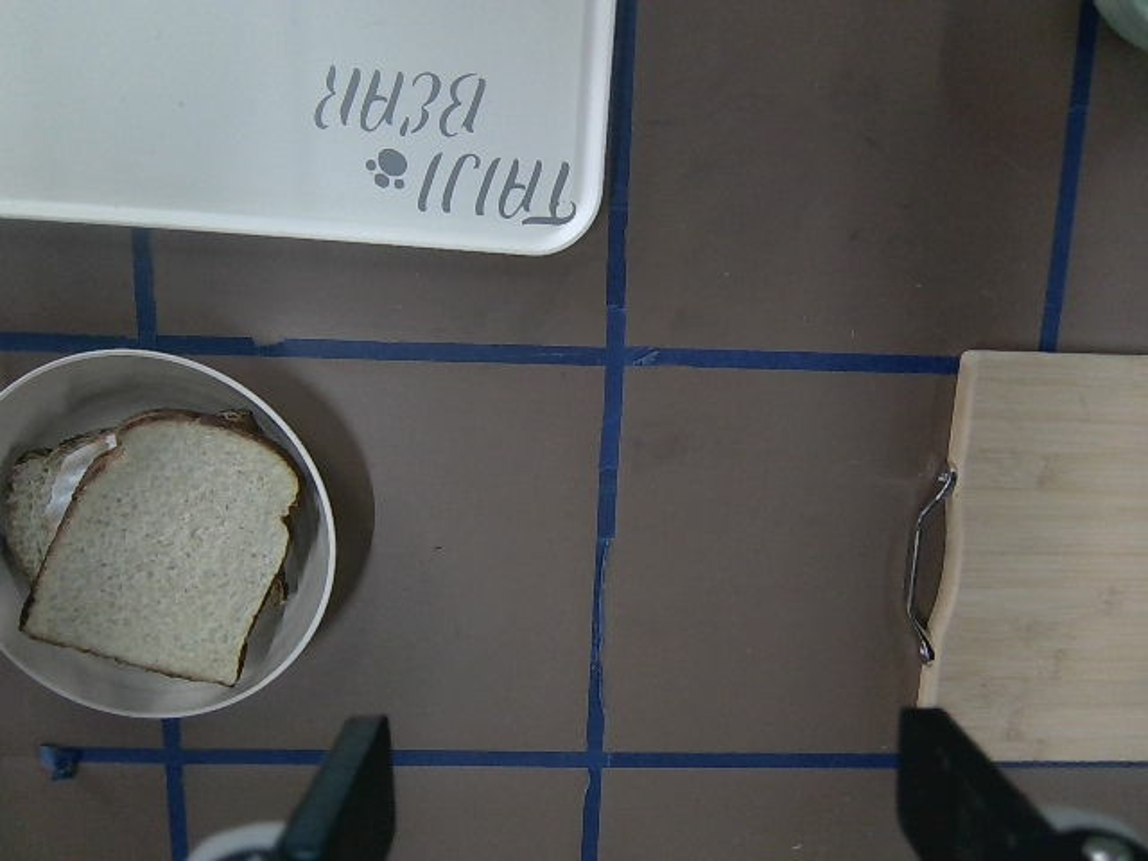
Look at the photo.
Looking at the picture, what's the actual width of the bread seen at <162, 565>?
around 110 mm
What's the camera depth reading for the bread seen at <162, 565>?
around 436 mm
